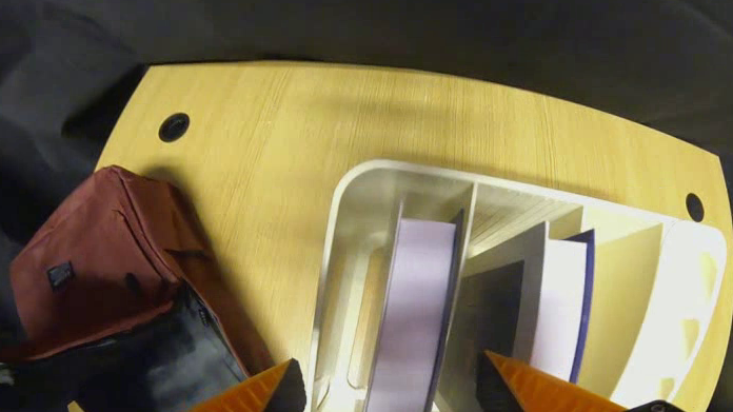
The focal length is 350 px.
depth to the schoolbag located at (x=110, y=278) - 28.0 cm
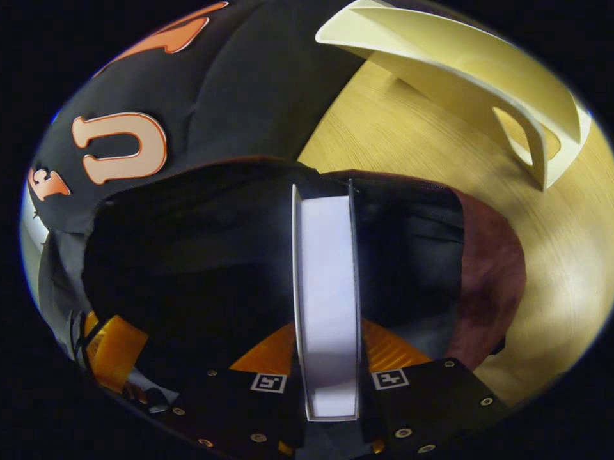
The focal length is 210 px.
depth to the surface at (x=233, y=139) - 42.1 cm
